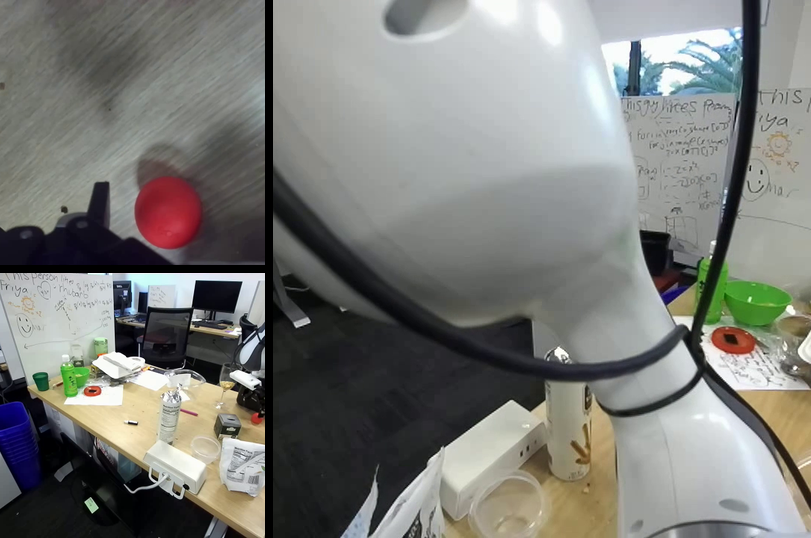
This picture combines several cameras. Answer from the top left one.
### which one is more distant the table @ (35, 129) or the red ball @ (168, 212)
My answer is the table.

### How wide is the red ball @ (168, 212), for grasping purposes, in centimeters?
It's about 3.8 centimeters across.

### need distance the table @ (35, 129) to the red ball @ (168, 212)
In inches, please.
It comes to 3.8 inches.

